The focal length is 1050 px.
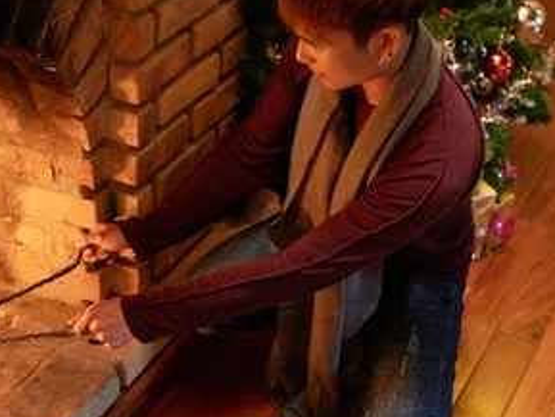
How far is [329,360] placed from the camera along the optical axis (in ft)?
6.19

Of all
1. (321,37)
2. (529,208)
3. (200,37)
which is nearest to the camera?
(321,37)

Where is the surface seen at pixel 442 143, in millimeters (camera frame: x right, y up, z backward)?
(256, 101, -1665)

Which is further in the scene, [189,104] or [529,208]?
[529,208]

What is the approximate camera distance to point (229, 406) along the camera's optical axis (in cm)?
199

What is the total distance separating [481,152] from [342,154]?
0.23 metres

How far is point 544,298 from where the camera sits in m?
2.35

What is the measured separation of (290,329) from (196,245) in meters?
0.28

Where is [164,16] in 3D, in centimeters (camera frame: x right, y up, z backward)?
(-18, 31, -170)

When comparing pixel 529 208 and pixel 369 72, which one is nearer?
pixel 369 72

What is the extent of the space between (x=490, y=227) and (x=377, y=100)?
0.80 meters

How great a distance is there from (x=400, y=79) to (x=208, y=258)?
596 mm

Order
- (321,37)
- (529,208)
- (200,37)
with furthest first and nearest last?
(529,208)
(200,37)
(321,37)

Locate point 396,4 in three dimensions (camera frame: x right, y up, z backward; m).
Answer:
(0.17, 0.29, -1.52)

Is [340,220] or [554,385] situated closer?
[340,220]

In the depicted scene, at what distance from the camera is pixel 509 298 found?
2344 mm

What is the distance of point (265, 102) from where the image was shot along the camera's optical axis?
1899 millimetres

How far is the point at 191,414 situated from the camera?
1.97 metres

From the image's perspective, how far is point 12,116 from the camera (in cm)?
175

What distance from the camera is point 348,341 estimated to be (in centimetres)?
199

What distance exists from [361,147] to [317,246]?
7.0 inches

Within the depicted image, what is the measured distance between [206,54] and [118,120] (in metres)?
0.25

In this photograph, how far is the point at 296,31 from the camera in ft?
5.14
